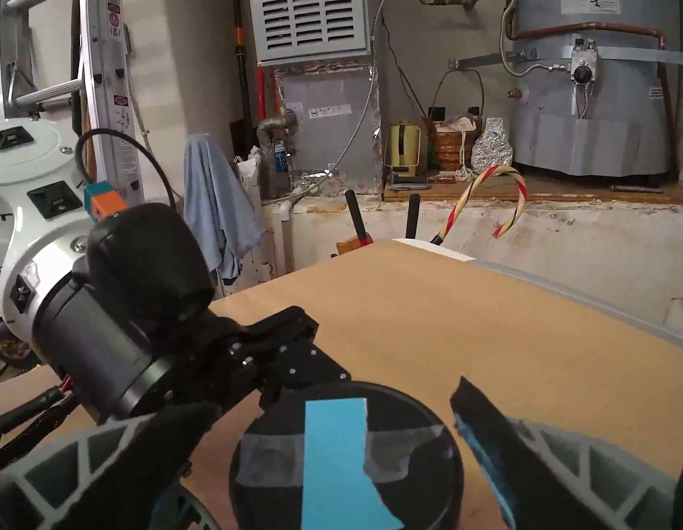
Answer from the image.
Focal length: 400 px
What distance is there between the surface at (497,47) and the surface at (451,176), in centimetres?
Approximately 73.7cm
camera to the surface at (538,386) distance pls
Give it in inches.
Approximately 9.6in
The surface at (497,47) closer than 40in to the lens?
No
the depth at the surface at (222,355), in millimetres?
Approximately 165mm
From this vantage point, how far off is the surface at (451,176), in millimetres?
Approximately 1478mm
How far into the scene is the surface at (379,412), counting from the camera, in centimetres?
Approximately 11.7cm
